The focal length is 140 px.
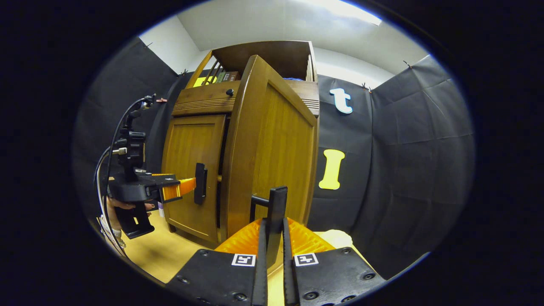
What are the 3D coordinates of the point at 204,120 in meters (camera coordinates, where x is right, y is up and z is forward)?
(-0.235, 0.139, 0.409)

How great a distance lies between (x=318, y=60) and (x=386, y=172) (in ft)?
5.278

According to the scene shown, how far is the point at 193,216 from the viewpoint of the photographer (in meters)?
0.393

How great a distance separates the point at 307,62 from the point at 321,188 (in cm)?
98.6

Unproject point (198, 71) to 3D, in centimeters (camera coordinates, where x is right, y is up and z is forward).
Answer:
(-39.1, 50.6, 50.5)

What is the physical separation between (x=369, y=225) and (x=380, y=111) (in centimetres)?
103.4

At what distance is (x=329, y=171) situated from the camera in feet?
3.071

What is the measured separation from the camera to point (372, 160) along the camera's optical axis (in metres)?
0.883

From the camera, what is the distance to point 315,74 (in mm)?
396

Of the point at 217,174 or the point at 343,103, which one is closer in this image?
the point at 217,174

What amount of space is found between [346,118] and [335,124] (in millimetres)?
127

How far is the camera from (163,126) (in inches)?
33.46

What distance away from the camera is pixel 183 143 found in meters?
0.412

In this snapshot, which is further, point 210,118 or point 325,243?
point 210,118

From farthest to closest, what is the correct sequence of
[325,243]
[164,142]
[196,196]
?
[164,142] → [196,196] → [325,243]

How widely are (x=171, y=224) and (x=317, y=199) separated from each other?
3.104 feet

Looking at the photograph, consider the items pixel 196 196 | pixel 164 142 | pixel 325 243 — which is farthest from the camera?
pixel 164 142

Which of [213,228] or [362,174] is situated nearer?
[213,228]

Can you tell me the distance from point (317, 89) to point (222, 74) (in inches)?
26.39

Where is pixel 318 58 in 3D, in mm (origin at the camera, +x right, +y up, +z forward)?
(581, 1419, 1251)

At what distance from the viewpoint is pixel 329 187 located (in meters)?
0.932

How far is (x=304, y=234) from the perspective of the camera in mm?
94

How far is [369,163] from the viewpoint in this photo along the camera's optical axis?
2.955ft
